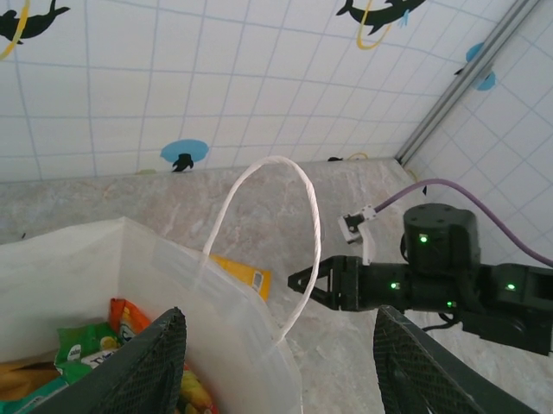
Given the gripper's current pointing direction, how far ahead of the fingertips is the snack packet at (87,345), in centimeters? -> 11.6 cm.
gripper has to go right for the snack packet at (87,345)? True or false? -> False.
